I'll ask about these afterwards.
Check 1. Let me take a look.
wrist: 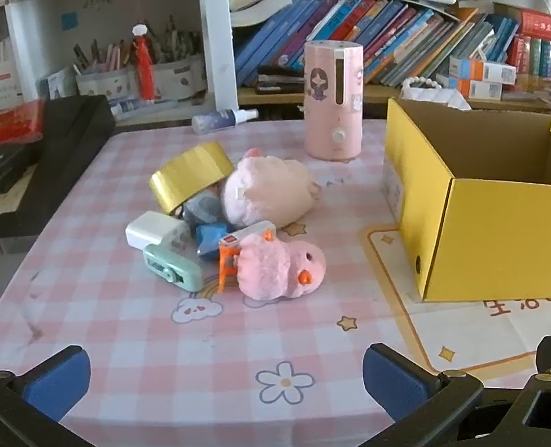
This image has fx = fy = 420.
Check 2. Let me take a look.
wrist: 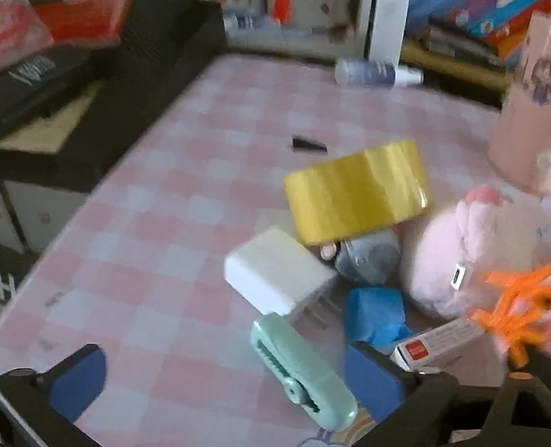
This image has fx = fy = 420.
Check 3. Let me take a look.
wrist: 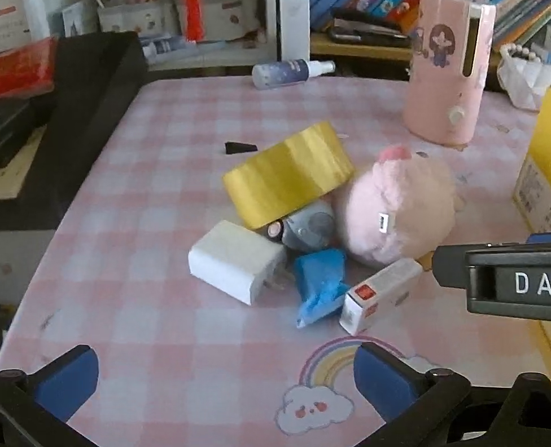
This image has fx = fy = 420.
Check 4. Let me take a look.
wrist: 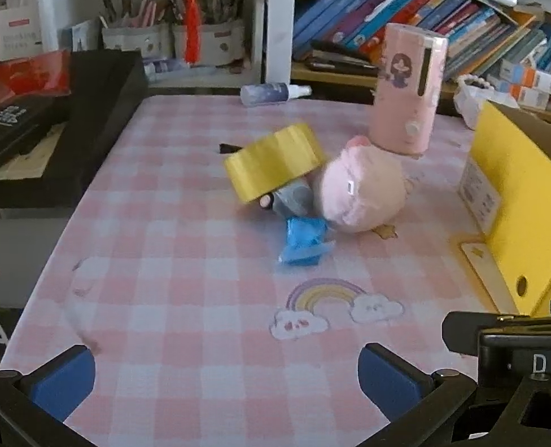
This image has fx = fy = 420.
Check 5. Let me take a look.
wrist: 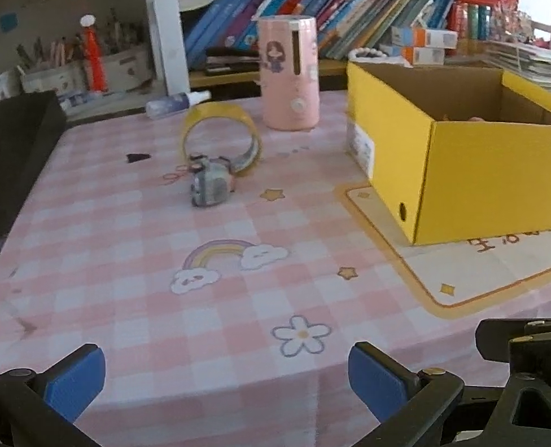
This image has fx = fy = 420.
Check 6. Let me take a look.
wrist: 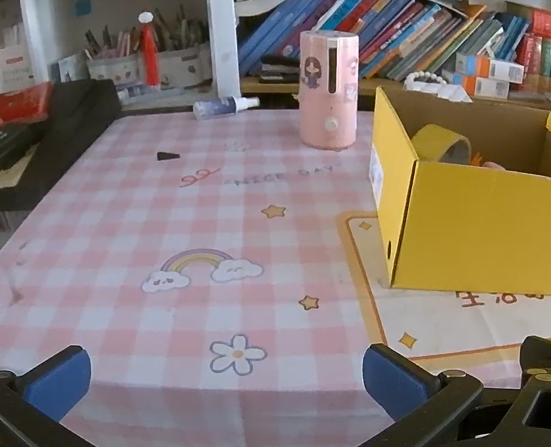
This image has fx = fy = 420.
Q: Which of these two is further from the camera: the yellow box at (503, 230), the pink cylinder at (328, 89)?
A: The pink cylinder
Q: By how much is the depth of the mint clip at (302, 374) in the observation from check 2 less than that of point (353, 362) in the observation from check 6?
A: 9.7 cm
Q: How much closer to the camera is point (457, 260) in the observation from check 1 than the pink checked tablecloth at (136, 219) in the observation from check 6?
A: 11.9 cm
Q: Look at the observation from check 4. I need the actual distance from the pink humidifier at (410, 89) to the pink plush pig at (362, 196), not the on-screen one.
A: 23.4 cm
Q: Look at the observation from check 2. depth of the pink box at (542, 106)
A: 31.9 cm
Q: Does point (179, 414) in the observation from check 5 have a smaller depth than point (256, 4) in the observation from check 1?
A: Yep
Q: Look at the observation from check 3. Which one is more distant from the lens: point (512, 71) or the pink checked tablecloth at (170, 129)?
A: Point (512, 71)
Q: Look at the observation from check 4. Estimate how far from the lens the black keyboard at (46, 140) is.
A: 46.6 cm
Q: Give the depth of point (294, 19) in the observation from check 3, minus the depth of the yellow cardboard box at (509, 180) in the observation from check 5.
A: 19.2 cm
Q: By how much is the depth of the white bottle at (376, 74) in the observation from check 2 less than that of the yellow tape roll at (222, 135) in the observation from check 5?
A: 12.0 cm
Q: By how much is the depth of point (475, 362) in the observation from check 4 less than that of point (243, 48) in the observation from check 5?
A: 51.8 cm
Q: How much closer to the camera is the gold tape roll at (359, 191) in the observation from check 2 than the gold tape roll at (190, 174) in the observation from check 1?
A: 19.1 cm
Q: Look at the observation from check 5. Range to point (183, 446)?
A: 25.7 cm
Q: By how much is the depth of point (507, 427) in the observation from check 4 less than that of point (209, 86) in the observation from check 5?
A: 69.1 cm
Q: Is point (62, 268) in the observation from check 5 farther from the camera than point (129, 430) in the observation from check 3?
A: Yep
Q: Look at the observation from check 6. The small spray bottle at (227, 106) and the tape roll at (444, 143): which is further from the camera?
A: The small spray bottle
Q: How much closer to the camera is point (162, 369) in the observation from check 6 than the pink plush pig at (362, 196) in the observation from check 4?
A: 6.1 cm
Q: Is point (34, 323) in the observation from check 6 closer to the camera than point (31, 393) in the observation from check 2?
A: Nope
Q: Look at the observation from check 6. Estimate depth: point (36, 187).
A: 50.7 cm
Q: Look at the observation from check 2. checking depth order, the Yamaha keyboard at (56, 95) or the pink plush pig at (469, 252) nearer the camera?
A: The pink plush pig
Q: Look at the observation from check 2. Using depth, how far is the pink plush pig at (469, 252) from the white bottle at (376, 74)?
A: 34.5 cm
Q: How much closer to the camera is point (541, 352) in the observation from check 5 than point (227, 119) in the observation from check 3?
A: 35.6 cm
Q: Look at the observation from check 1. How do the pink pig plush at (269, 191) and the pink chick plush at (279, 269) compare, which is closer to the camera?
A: The pink chick plush
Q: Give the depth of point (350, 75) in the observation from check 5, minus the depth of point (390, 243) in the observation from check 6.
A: 11.8 cm
